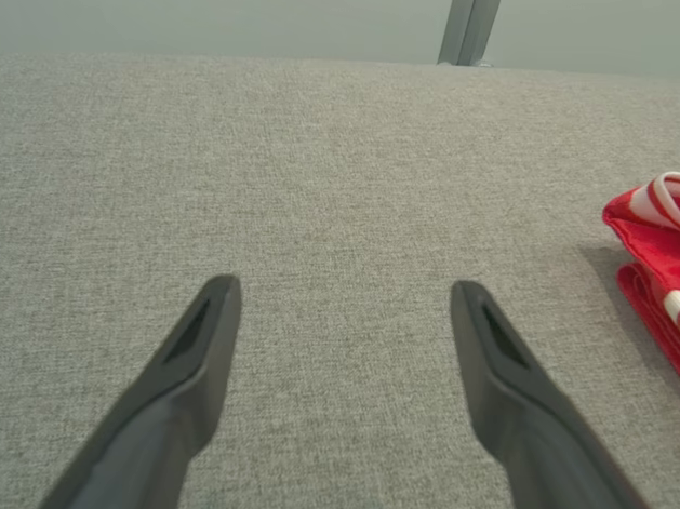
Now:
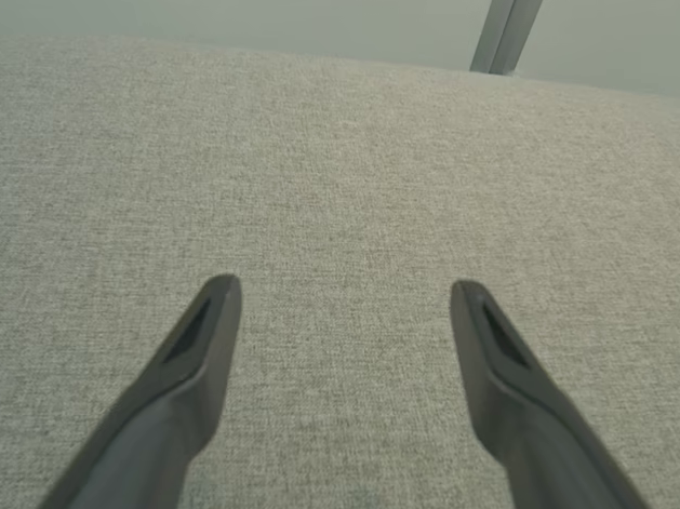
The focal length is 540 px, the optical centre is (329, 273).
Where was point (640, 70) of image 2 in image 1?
[606, 50]
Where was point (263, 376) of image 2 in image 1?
[232, 383]
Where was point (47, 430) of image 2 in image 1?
[21, 452]
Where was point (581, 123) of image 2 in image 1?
[541, 109]
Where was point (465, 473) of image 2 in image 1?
[434, 463]
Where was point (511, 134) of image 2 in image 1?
[473, 125]
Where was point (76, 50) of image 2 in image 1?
[36, 70]
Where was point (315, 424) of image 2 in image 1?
[285, 426]
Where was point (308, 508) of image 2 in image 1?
[281, 508]
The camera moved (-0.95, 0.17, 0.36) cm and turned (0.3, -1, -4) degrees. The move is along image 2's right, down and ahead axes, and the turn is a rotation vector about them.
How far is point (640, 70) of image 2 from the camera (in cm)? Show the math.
Match in image 1: (606, 50)
Lens distortion: small
Corrected for the turn = (606, 50) rotated by (-0.3, 1, 4) degrees = (632, 72)
Shift in x = 632 - 640 = -8 px, too small to triangulate
Depth by eye ≈ 71.1 cm
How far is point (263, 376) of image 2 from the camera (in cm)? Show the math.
Match in image 1: (232, 383)
Lens distortion: small
Corrected for the turn = (232, 383) rotated by (-0.3, 1, 4) degrees = (234, 379)
Shift in x = 234 - 263 = -29 px
Pixels from centre = 234 - 329 = -95 px
Depth = (focal length * move right - pixels from centre * move ahead) / shift = (540 * (-0.95) - (-95) * 0.36) / (-29) = (-513 - (-34.2)) / (-29) = -478.8 / (-29) = 16.5 cm
